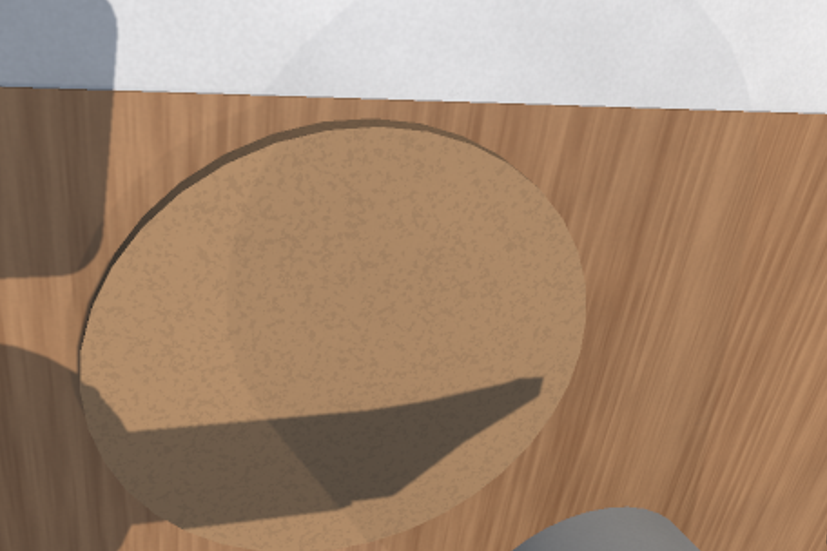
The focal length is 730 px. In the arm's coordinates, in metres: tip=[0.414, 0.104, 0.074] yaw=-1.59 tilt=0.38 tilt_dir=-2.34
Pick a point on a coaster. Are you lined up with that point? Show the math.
Coaster: pixel (330, 336)
Where the gripper would land: (332, 326)
Offset right in the picture ≈ 0.000 m
Offset up in the picture ≈ -0.002 m
Picture right, in the arm's axes = (cos(yaw), sin(yaw)) = (cos(-1.59), sin(-1.59)) = (-0.019, -1.000)
Picture up, in the arm's axes = (-sin(yaw), cos(yaw)) = (1.000, -0.019)
Move = offset right × picture right + offset up × picture up = 0.000 × (-0.019, -1.000) + (-0.002) × (1.000, -0.019) = (-0.002, 0.000) m
New position = tip + move = (0.414, 0.104) + (-0.002, 0.000) = (0.412, 0.104) m
Distance to move = √((-0.002)² + 0.000²) = 0.002 m
Lined up (within 0.02 m)? 0.002 < 0.02, so yes
